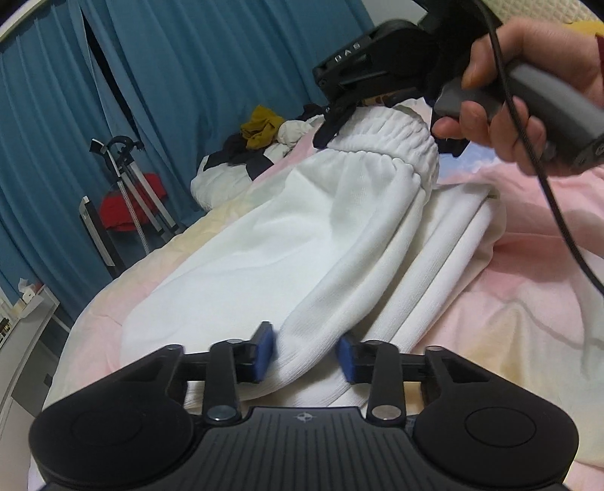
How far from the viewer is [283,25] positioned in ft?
4.248

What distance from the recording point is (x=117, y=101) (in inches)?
47.86

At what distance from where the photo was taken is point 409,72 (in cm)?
15.5

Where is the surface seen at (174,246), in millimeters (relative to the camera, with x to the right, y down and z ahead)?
(-291, -33, 578)

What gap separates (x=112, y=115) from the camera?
4.020 ft

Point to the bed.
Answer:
[510,302]

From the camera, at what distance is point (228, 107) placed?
1.462 meters

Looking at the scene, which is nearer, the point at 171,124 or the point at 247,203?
the point at 247,203

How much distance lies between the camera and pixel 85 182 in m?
1.283

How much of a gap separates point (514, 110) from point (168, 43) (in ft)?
6.053

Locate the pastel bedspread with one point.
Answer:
(529, 287)

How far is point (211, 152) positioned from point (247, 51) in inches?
26.93

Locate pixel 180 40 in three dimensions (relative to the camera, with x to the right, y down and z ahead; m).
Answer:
(-0.747, -1.311, 1.166)

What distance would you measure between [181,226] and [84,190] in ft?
2.350

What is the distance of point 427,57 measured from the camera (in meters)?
0.141

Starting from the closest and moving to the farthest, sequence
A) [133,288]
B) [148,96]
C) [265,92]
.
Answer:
[133,288]
[148,96]
[265,92]

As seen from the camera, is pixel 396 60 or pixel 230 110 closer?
pixel 396 60

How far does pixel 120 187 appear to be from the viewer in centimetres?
121.2

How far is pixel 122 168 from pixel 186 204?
18.64 inches
